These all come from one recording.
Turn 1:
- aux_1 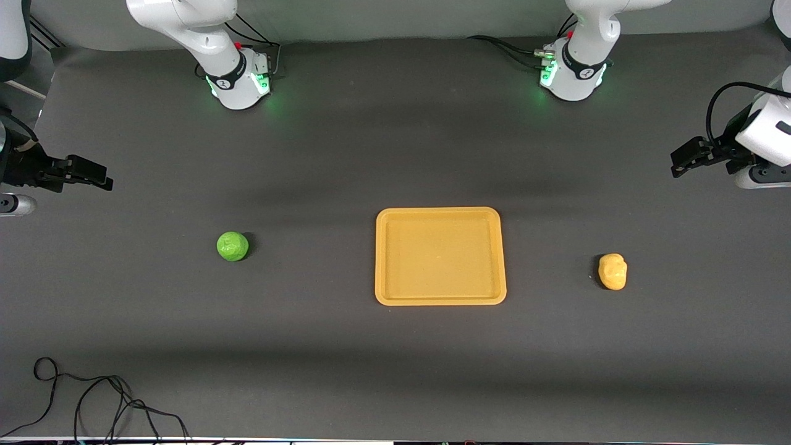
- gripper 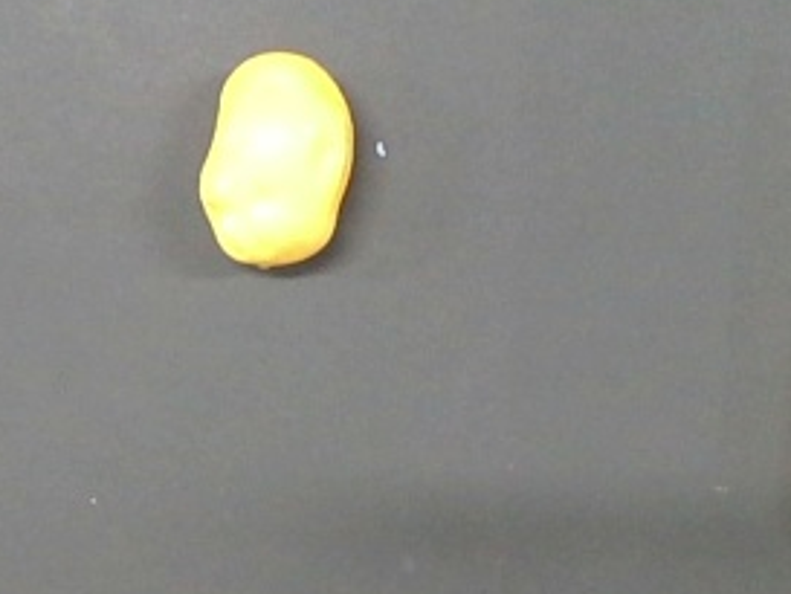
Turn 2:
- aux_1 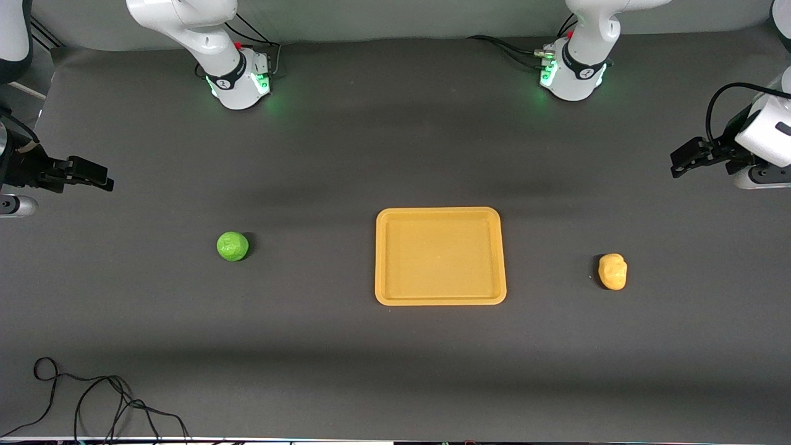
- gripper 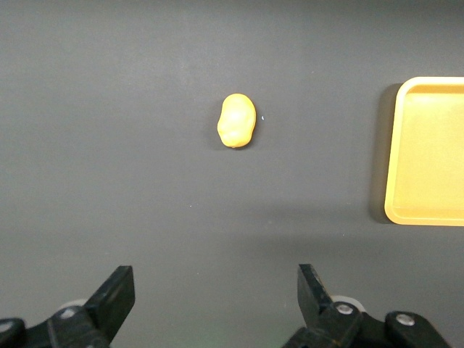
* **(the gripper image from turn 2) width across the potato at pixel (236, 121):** 6.5 cm
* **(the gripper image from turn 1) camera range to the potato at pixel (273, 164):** 48.4 cm
